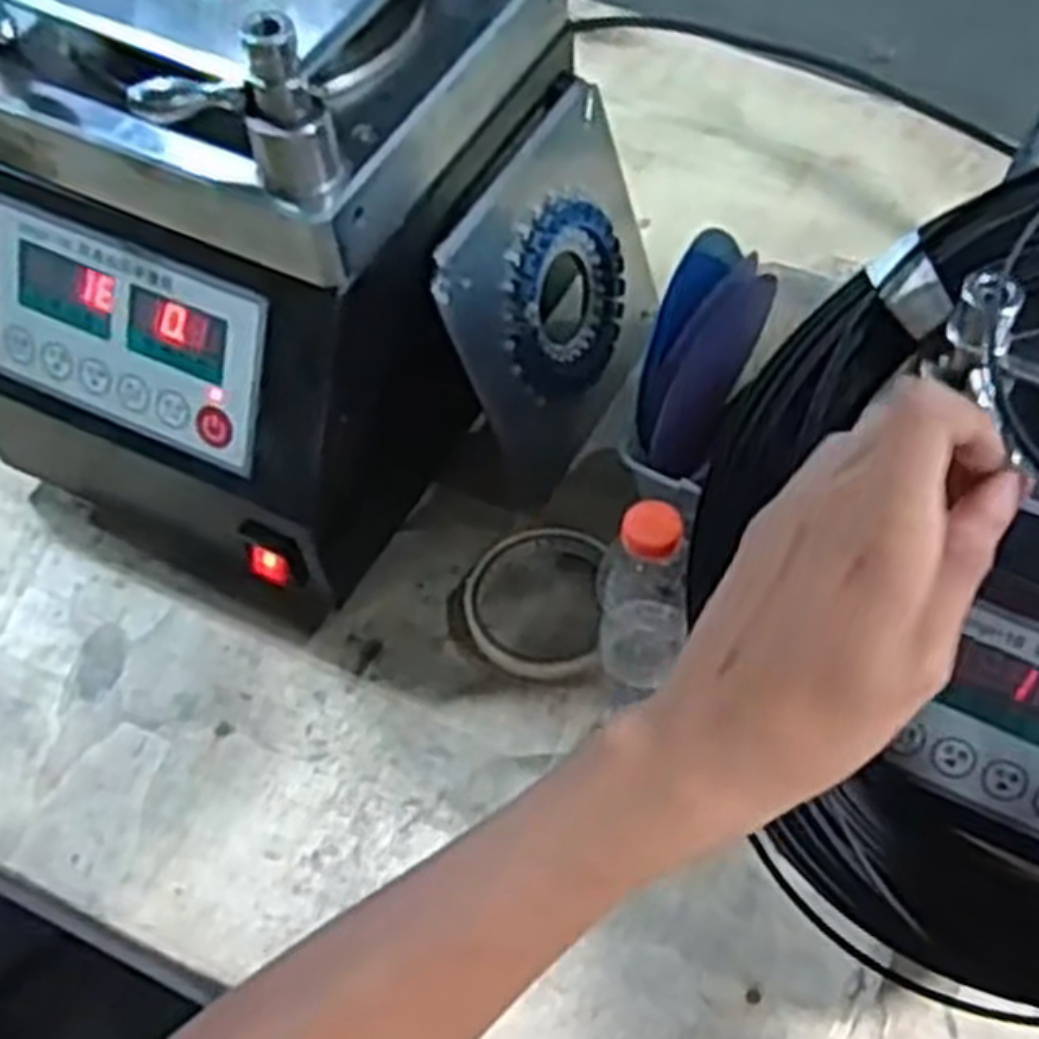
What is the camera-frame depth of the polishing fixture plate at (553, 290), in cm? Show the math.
Edges: (583, 81), (529, 499)
Real size parallel to the image plane ≈ 23.1 cm
Size in the image = √((583 − 529)² + (499 − 81)²) = 421 px
Focal length ≈ 1230 px
Depth = focal length × real size / size in the image = 1230 × 23.1 / 421 = 67.5 cm
